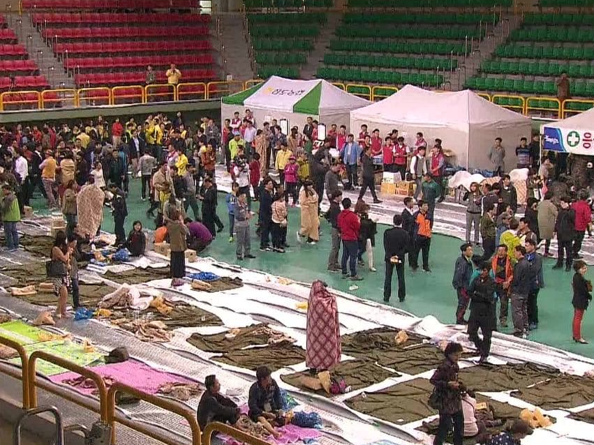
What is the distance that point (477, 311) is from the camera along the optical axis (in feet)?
39.1

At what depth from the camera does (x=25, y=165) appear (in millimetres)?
20143

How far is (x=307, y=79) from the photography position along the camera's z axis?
31.0 metres

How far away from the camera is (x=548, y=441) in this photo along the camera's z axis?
9.73m

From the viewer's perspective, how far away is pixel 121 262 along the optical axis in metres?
16.5

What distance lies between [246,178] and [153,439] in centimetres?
1210

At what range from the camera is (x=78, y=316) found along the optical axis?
44.4ft

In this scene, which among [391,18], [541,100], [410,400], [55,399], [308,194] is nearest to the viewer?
[55,399]

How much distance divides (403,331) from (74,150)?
10963 mm

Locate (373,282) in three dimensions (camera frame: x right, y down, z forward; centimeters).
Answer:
(110, 87, 1544)

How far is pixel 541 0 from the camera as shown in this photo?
29895mm

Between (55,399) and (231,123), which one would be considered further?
(231,123)

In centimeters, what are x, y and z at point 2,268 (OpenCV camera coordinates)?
(-446, 70, 1609)

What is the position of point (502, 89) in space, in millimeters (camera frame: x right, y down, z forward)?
(5161, -3334, 26797)

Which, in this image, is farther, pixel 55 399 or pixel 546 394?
pixel 546 394

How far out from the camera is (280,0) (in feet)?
109

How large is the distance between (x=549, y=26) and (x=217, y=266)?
1529 centimetres

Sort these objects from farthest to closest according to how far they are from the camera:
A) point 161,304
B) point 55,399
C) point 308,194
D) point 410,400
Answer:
point 308,194, point 161,304, point 410,400, point 55,399

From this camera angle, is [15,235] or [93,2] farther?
[93,2]

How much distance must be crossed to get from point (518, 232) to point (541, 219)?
2.15m

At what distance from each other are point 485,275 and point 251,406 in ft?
11.0

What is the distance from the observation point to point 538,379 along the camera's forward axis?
11.3 metres

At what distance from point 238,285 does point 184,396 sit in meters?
4.35
